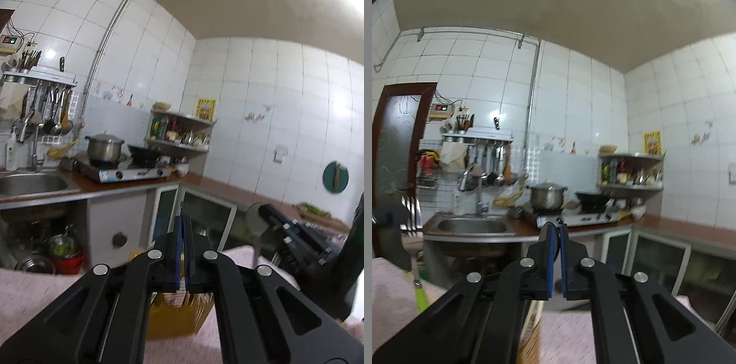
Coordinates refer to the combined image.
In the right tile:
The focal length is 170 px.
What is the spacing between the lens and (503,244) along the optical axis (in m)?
0.944

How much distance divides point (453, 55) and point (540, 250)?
1.909m

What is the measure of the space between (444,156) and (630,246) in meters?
1.594

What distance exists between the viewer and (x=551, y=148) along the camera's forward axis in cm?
159.5

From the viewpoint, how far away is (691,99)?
1.205m

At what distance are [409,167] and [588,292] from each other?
1573mm

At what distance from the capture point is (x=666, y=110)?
1.513m

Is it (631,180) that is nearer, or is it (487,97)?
(487,97)

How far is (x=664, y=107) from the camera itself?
5.052 ft

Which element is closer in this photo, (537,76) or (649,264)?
(649,264)

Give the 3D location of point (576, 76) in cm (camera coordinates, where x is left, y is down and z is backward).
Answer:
(-25.3, -122.2, -171.2)

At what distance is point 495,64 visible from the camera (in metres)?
1.316

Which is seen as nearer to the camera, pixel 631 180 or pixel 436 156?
pixel 436 156

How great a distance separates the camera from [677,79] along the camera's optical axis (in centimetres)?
131.0

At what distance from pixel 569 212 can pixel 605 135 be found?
1132 mm

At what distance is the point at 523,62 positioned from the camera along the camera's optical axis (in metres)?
1.437

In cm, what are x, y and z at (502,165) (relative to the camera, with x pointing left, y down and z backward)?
(40.5, -13.6, -131.1)
